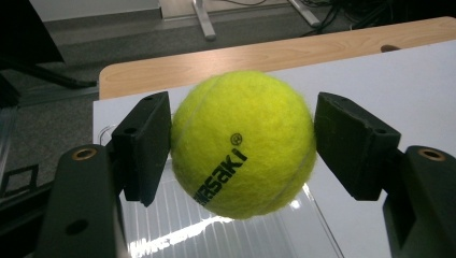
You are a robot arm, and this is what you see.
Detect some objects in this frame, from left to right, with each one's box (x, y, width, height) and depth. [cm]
white board: [94, 41, 362, 217]; 37.2 cm
clear plastic container: [120, 159, 223, 99]; 22.8 cm

